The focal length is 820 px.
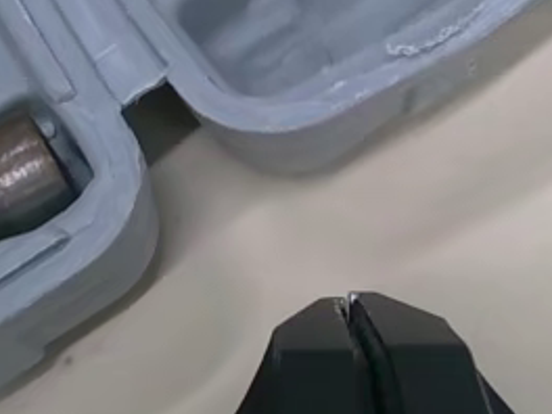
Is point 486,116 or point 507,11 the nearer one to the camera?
point 507,11

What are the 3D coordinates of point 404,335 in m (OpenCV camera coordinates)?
(0.013, 0.013, 0.080)

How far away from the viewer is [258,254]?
13.0 cm

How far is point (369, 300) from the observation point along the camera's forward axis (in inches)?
3.91

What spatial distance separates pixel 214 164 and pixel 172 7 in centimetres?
2.6

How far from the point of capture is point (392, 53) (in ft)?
0.369

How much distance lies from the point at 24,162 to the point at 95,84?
1.5 centimetres

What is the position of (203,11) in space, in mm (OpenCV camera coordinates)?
(-12, -31, 131)

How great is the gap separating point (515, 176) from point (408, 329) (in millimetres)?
54

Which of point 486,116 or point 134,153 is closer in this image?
point 134,153

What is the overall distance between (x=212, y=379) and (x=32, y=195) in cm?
3.8

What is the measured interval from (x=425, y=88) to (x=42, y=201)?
0.190ft

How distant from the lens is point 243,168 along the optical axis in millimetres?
136

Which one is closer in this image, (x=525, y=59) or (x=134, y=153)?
(x=134, y=153)

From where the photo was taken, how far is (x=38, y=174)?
116mm

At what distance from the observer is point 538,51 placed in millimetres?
138

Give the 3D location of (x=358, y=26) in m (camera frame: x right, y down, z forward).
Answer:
(0.014, -0.030, 0.139)

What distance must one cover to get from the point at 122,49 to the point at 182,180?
25 mm

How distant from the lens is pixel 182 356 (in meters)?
0.124

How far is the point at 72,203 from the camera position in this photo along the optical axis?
4.62 inches

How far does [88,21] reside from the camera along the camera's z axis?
0.126 meters
